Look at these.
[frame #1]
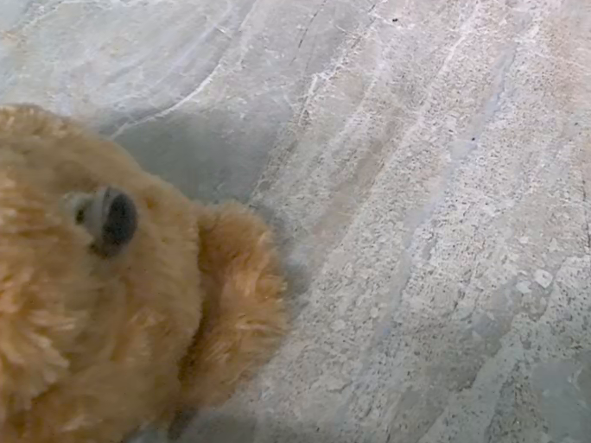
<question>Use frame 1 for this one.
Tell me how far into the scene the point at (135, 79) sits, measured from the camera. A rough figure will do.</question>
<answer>11in.</answer>
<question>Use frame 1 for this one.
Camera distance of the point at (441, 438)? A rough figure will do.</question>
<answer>7in.</answer>
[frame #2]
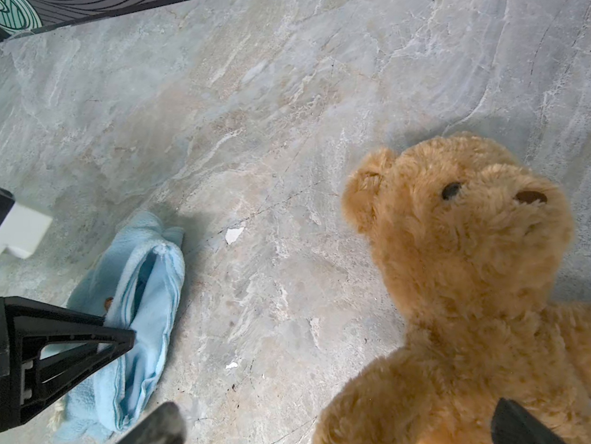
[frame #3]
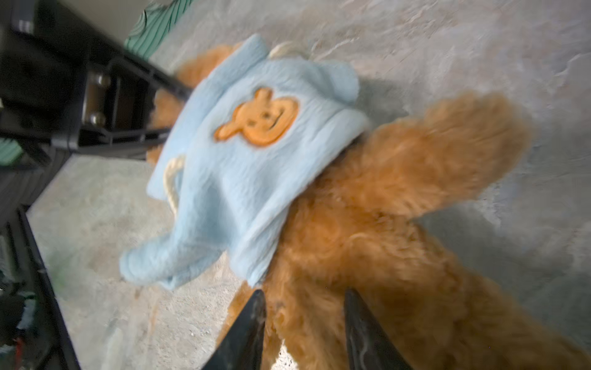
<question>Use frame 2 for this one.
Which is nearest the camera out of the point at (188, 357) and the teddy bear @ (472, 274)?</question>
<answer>The teddy bear @ (472, 274).</answer>
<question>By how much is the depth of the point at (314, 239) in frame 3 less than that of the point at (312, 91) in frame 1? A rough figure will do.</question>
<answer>6in.</answer>
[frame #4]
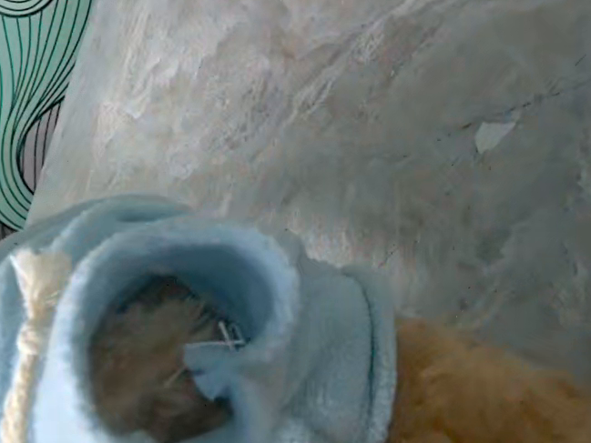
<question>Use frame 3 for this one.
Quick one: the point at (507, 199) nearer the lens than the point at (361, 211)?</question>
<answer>No.</answer>
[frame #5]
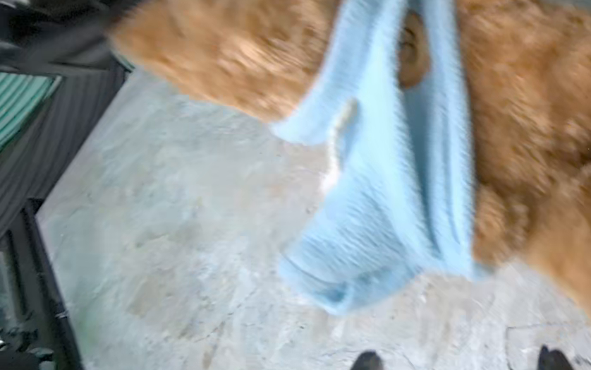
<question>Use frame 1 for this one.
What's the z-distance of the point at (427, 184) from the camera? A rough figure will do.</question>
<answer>9in.</answer>
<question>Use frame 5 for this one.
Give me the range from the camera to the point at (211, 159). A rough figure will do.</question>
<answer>20in.</answer>
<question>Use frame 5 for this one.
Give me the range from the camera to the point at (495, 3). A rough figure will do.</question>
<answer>7in.</answer>
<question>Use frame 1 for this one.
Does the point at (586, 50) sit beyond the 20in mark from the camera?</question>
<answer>No.</answer>
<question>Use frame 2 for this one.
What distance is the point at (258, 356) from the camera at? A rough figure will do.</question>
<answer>11in.</answer>
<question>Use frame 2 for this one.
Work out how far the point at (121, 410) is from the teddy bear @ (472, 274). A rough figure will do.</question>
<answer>12in.</answer>
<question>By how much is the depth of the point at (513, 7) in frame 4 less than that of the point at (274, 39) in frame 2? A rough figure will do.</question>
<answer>3in.</answer>
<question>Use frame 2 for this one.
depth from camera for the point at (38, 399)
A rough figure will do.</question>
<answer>9in.</answer>
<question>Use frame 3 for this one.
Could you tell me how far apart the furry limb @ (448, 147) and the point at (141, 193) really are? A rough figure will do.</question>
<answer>16in.</answer>
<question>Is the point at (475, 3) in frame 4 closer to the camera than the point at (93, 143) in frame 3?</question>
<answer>No.</answer>
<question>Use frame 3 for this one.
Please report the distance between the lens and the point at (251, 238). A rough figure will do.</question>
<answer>4in.</answer>
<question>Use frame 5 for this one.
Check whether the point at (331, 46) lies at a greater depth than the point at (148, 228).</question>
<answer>No.</answer>
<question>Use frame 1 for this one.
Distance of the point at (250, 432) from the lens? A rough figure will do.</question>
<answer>8in.</answer>
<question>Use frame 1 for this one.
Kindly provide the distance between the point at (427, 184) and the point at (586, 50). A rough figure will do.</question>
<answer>4in.</answer>
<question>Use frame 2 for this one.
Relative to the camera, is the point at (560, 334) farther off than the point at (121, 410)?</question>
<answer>No.</answer>
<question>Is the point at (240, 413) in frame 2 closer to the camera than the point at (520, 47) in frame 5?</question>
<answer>No.</answer>
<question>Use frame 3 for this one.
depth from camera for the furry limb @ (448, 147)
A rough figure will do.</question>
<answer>3in.</answer>
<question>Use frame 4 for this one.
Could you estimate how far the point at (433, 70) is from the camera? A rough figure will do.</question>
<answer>13in.</answer>
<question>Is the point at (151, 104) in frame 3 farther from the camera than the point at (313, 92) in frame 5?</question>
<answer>No.</answer>
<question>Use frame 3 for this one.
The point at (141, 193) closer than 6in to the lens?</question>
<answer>No.</answer>
